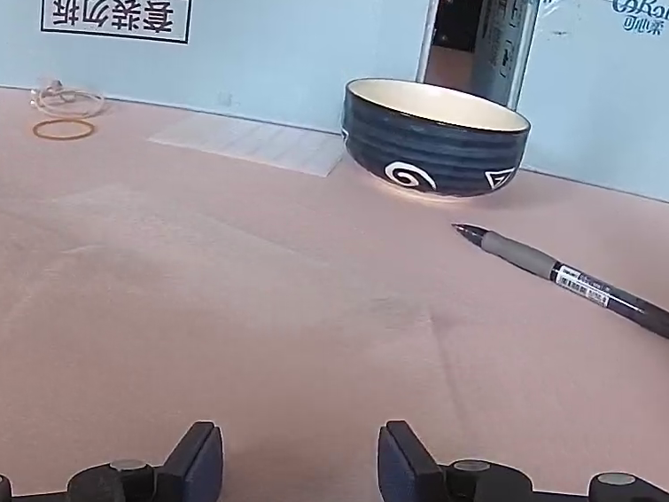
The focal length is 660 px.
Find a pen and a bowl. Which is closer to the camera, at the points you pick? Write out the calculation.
Pen: at (581, 287), depth ≈ 29.2 cm
Bowl: at (435, 139), depth ≈ 34.3 cm
Compare the depths: 29.2 < 34.3
Answer: pen
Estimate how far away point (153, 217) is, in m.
0.305
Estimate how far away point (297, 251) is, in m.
0.298
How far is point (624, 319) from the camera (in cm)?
27.9
